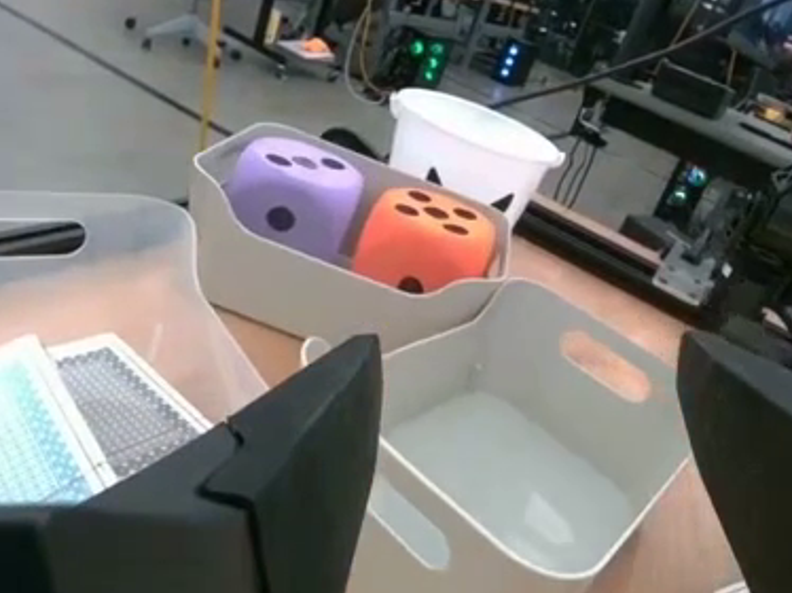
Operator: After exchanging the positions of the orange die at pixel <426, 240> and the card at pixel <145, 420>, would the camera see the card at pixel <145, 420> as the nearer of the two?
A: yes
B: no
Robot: B
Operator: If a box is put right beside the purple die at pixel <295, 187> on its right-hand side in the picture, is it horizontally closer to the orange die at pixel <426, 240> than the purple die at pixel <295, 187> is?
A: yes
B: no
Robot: A
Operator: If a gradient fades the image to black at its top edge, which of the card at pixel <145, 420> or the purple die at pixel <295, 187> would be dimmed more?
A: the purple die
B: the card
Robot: A
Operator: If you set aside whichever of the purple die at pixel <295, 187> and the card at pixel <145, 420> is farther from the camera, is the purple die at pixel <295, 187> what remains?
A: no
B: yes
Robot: A
